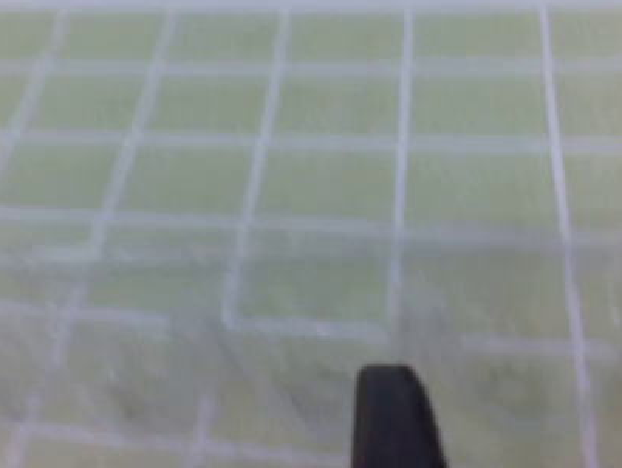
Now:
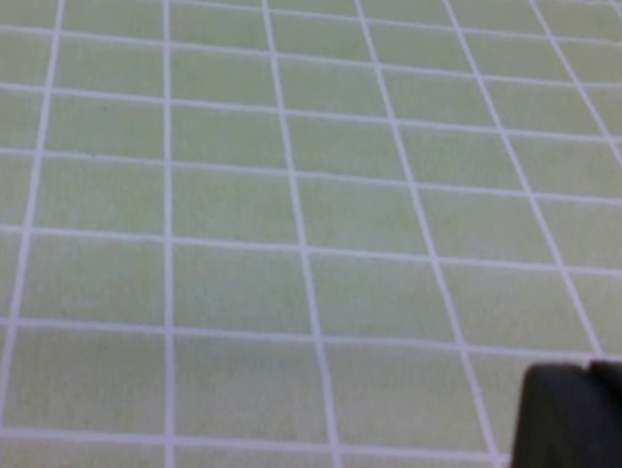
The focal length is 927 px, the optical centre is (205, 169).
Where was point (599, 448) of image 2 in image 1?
on the gripper
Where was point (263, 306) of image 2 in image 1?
out of view
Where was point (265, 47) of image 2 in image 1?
out of view
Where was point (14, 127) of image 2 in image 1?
out of view
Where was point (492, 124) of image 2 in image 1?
out of view
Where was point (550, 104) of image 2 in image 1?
out of view
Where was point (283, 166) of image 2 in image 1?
out of view
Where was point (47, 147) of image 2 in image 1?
out of view
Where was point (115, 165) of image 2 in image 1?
out of view
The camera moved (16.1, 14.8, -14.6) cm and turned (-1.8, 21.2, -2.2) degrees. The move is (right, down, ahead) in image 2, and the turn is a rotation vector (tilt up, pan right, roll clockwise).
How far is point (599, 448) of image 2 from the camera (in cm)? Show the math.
Same point in image 1: it moves with the camera, so can't triangulate
Estimated depth ≈ 9.3 cm
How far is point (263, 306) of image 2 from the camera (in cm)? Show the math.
Same point in image 1: out of view, so can't triangulate
Estimated depth ≈ 30.3 cm
